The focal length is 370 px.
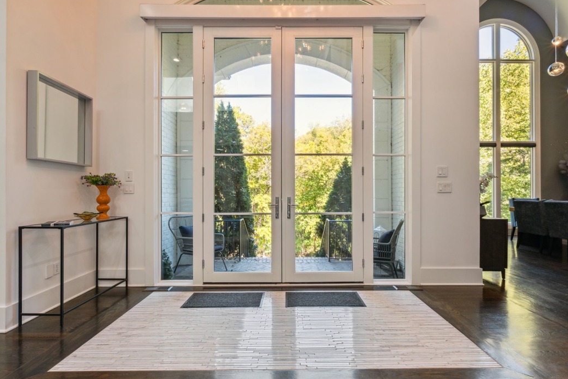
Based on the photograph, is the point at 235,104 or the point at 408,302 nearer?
the point at 408,302

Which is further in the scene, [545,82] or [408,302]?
[545,82]

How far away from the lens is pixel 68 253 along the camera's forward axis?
338cm

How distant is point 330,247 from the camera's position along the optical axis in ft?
13.1

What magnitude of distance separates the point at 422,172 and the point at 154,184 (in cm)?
281

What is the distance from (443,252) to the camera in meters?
3.93

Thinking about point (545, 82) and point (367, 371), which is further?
point (545, 82)

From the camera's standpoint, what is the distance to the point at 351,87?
396 cm

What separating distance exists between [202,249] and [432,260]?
95.0 inches

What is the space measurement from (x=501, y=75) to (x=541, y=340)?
8534mm

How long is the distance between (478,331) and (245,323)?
1.67 meters

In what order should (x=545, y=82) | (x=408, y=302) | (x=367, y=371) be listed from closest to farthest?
1. (x=367, y=371)
2. (x=408, y=302)
3. (x=545, y=82)

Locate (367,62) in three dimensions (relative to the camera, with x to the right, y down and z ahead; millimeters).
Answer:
(889, -1351, 3956)

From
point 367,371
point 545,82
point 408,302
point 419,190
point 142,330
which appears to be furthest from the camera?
point 545,82

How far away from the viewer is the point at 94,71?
3857 millimetres

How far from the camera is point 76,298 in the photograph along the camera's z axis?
3454 mm

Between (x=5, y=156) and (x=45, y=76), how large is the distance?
0.74 meters

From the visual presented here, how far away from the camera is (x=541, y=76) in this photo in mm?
9082

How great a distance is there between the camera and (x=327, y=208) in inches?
157

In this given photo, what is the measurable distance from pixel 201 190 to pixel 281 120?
112cm

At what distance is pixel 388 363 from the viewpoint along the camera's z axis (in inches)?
85.1

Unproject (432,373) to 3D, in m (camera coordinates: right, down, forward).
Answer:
(0.81, 1.01, 2.06)

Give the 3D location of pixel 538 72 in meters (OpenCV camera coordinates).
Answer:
(6.19, -2.85, 9.10)
